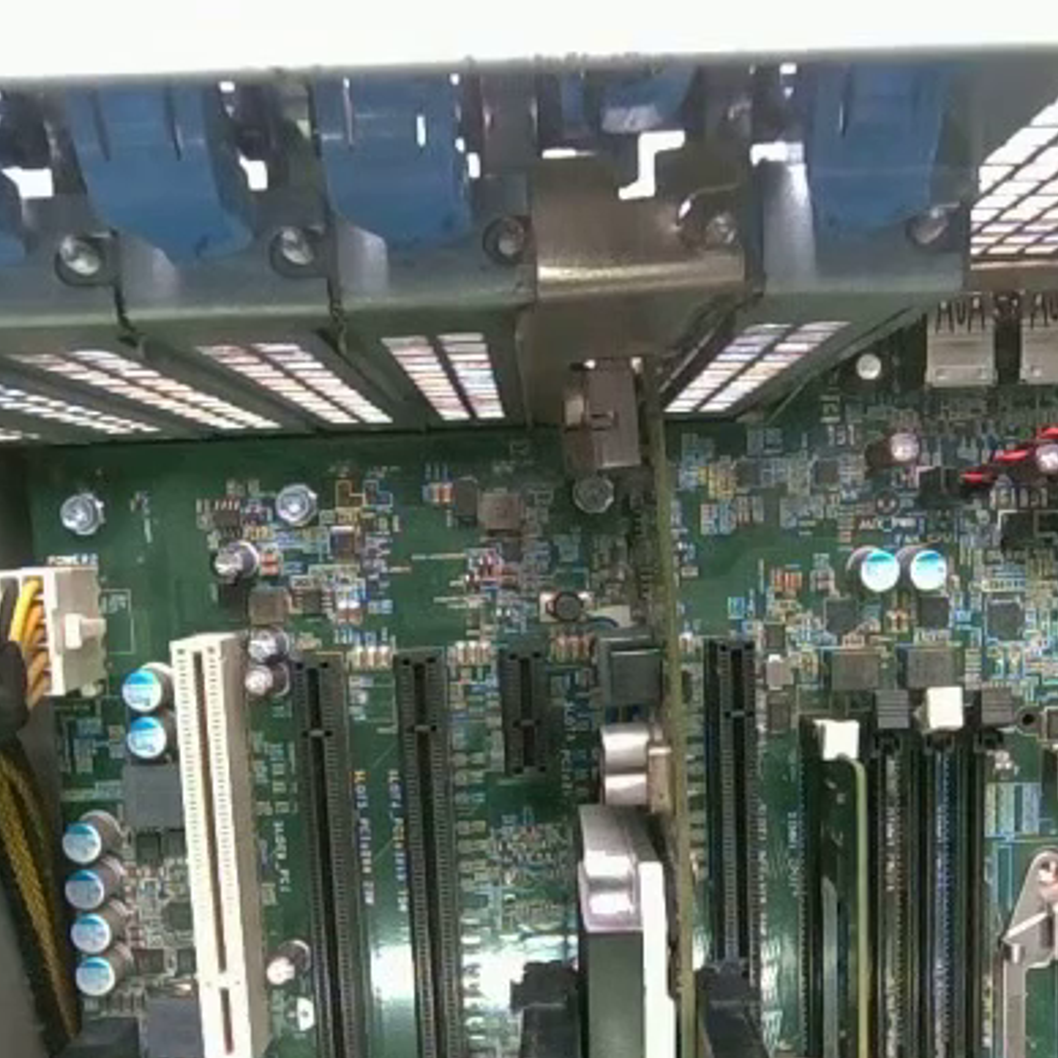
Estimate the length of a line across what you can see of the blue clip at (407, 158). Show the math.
Real span ≈ 1.2 cm
Opposite edges: (325, 169), (460, 152)
Span in pixels = √((460 - 325)² + (169 - 152)²) = 136 px
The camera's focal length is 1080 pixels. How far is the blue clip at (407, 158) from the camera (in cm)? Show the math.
Distance = focal length · real span / span in pixels = 1080 · 1.2 / 136 = 9.5 cm
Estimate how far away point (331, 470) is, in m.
0.22
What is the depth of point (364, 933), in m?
0.22
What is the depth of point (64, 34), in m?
0.06
